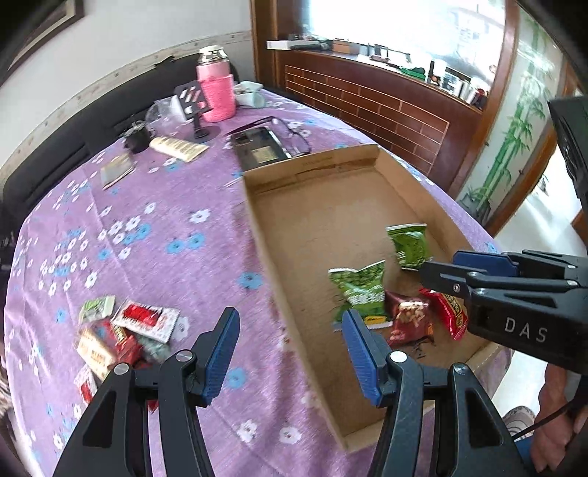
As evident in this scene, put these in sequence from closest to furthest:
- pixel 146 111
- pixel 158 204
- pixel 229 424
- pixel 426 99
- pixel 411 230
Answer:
pixel 229 424, pixel 411 230, pixel 158 204, pixel 426 99, pixel 146 111

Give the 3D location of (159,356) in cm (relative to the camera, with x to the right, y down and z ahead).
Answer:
(-12.1, 9.7, 16.7)

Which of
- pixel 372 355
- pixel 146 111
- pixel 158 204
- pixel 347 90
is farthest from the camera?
pixel 146 111

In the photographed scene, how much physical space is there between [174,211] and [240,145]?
0.526 ft

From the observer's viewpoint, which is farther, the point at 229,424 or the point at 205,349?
the point at 229,424

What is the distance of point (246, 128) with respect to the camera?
1.184 ft

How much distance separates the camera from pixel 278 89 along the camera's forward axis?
1201 mm

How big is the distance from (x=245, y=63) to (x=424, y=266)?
1809 millimetres

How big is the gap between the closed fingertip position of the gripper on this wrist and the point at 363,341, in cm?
5.6

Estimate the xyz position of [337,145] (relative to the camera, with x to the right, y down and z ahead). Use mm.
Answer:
(77, -176, 338)

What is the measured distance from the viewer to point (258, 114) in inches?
17.16

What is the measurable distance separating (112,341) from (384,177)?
418 millimetres

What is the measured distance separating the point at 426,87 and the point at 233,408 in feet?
3.251

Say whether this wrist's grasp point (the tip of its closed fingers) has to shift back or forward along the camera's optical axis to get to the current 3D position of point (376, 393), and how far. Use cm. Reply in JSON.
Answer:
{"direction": "back", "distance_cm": 7.2}

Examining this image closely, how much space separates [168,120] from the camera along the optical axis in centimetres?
41.2

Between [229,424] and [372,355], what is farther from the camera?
[229,424]

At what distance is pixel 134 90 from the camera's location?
2.779 ft

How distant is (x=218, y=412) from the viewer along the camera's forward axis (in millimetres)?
153

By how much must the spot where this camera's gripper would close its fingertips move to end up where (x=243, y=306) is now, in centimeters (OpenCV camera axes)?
(-4.6, 1.8, 8.0)

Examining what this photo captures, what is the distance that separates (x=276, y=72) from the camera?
3.698 ft

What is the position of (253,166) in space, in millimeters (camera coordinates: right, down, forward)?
(-56, -128, 316)

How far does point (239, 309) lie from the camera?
0.209m

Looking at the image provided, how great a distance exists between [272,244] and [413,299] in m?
0.155

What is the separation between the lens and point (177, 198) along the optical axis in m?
0.295

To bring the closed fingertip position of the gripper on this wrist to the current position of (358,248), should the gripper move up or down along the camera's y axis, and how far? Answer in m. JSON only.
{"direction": "up", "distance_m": 0.039}

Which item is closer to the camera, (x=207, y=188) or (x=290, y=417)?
(x=290, y=417)

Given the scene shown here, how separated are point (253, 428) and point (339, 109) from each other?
1165 millimetres
